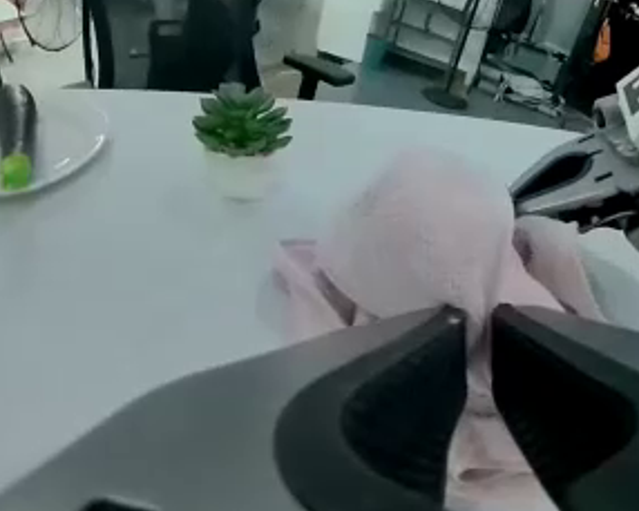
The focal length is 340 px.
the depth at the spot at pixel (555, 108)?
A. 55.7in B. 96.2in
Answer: B
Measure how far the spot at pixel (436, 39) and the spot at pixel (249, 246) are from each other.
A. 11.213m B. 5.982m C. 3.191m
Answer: C
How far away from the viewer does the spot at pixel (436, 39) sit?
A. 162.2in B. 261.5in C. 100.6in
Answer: C
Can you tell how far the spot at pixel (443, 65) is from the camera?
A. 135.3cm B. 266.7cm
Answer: B
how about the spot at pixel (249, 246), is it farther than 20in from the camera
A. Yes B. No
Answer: B
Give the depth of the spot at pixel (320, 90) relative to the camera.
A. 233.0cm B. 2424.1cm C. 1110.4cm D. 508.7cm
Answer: A
